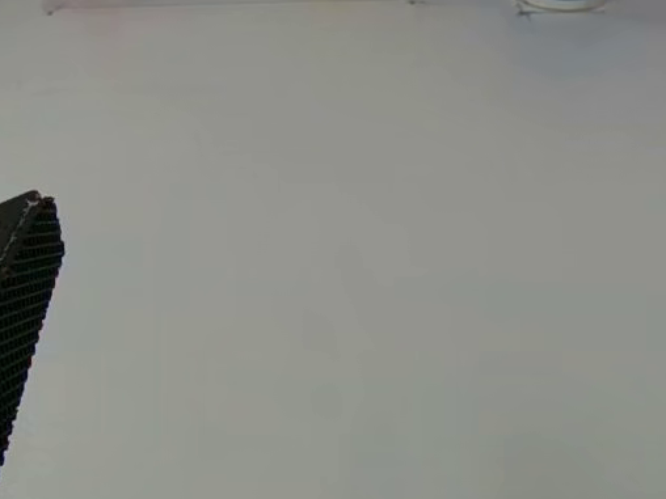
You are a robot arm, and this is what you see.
Operator: Does pixel column 206, row 91 lie farther from the camera than pixel column 548, row 401?
Robot: yes
Operator: which is nearer, pixel column 296, row 110 or pixel column 498, row 254
Robot: pixel column 498, row 254
Operator: Depth-wise, how much farther is pixel column 13, row 50 than pixel column 240, row 355?
Robot: around 19.4 cm
Operator: So how far away from us is pixel column 480, row 368 in this picture?
Robot: around 29.1 cm
Operator: Could you work out the distance between pixel column 480, row 368 and pixel column 498, row 254?
Robot: around 6.4 cm
Operator: Report the point-to-point distance between pixel column 206, row 91 and pixel column 13, row 50.
Robot: around 13.0 cm
